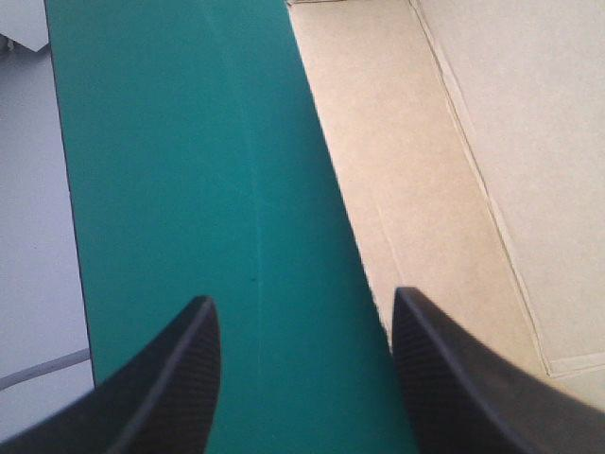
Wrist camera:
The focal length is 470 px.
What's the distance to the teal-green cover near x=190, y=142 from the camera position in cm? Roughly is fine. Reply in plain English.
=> It's roughly 42 centimeters from the lens.
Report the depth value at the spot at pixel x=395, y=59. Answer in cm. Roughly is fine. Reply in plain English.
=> 35 centimeters from the camera.
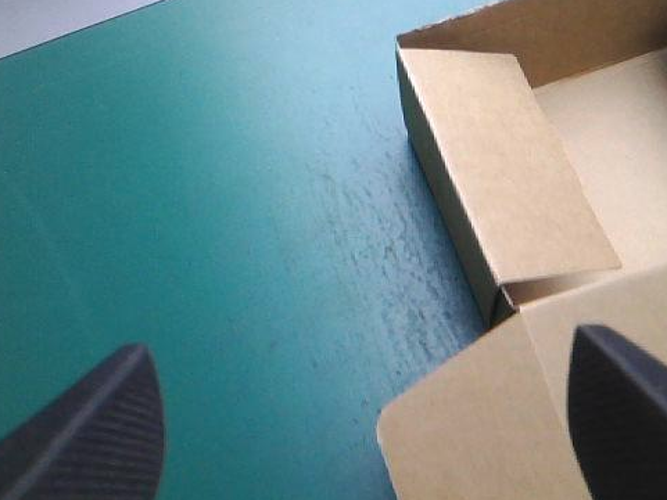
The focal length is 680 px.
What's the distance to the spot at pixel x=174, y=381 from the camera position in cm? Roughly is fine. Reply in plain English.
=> It's roughly 50 centimeters from the lens.
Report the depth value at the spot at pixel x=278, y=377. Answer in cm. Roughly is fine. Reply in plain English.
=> 49 centimeters from the camera.
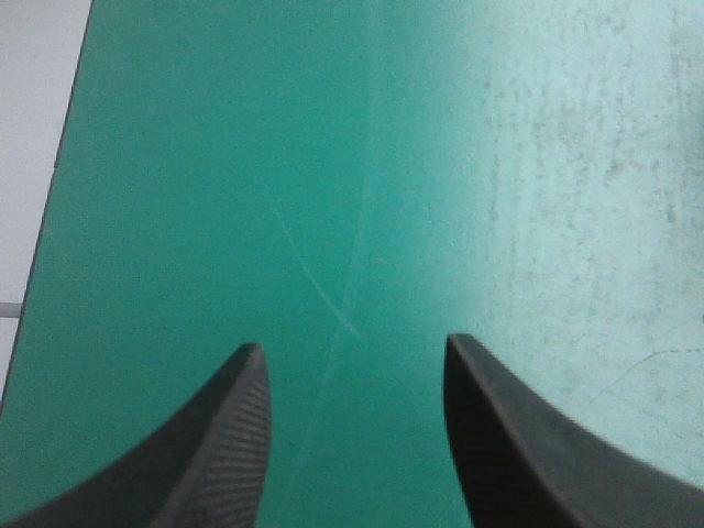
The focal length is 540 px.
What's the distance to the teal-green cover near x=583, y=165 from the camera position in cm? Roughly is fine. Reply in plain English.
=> It's roughly 27 centimeters from the lens.
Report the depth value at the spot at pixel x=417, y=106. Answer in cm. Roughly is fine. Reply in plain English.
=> 30 centimeters from the camera.
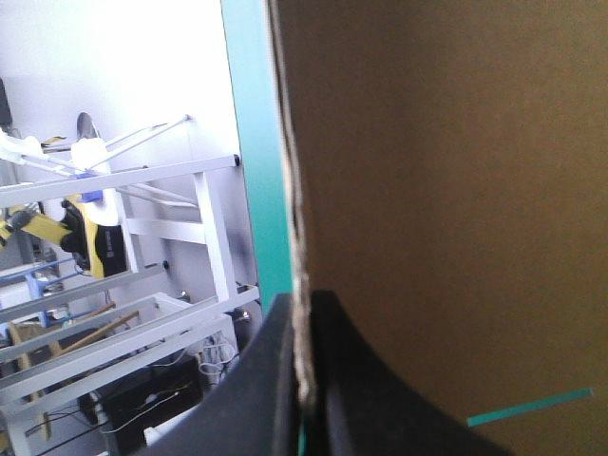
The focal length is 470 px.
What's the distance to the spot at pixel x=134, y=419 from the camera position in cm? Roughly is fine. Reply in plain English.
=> It's roughly 207 centimeters from the lens.
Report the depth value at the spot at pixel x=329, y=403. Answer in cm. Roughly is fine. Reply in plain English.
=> 7 centimeters from the camera.
